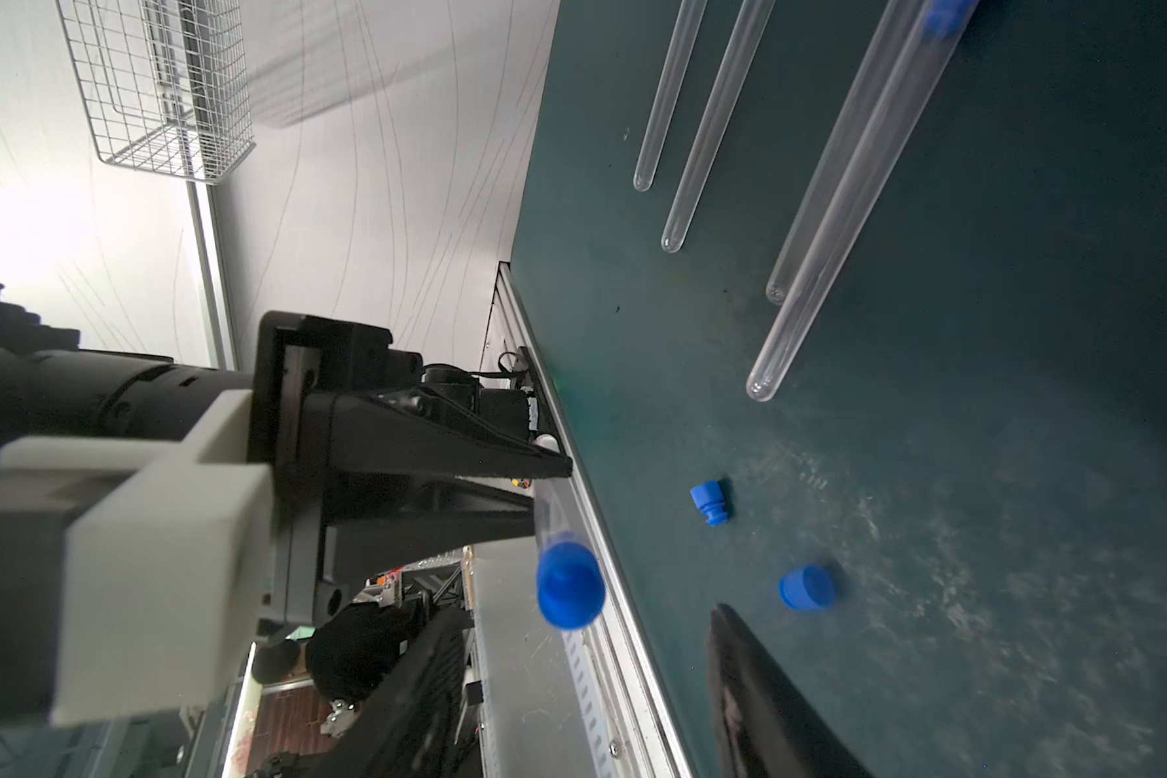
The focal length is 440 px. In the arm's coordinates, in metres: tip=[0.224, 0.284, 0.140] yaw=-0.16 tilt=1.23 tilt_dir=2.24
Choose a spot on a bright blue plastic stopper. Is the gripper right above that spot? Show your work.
Bright blue plastic stopper: at (809, 593)
Going straight down, the gripper lands at: (930, 586)
Gap right in the picture: about -0.036 m
Gap up in the picture: about -0.007 m
Picture right, in the arm's axes = (cos(yaw), sin(yaw)) = (cos(-0.16), sin(-0.16)) = (0.987, -0.159)
Picture up, in the arm's axes = (-sin(yaw), cos(yaw)) = (0.159, 0.987)
Move = gap right * picture right + gap up * picture up = -0.036 * (0.987, -0.159) + (-0.007) * (0.159, 0.987) = (-0.037, -0.001) m
Goal = tip + move = (0.224, 0.284) + (-0.037, -0.001) = (0.187, 0.283) m
Distance to move = sqrt((-0.037)^2 + (-0.001)^2) = 0.037 m
Lined up (within 0.02 m)? 0.037 >= 0.02, so no
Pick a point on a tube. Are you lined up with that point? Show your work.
Tube: at (900, 102)
Going straight down, the gripper lands at: (930, 586)
Gap right in the picture: about 0.020 m, after correcting for the viewing angle (in raw pixels, the point is left of the landing spot)
Gap up in the picture: about 0.164 m
Picture right, in the arm's axes = (cos(yaw), sin(yaw)) = (cos(-0.16), sin(-0.16)) = (0.987, -0.159)
Picture up, in the arm's axes = (-sin(yaw), cos(yaw)) = (0.159, 0.987)
Move = gap right * picture right + gap up * picture up = 0.020 * (0.987, -0.159) + 0.164 * (0.159, 0.987) = (0.046, 0.159) m
Goal = tip + move = (0.224, 0.284) + (0.046, 0.159) = (0.270, 0.443) m
Distance to move = sqrt(0.046^2 + 0.159^2) = 0.166 m
Lined up (within 0.02 m)? 0.166 >= 0.02, so no
